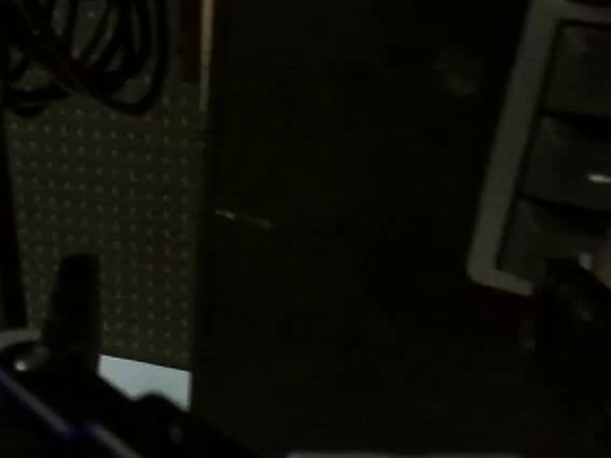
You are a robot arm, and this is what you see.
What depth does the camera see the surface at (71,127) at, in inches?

41.9 inches

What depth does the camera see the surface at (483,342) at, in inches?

8.8 inches

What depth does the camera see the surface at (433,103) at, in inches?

7.9 inches

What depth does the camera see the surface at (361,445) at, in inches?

9.7 inches

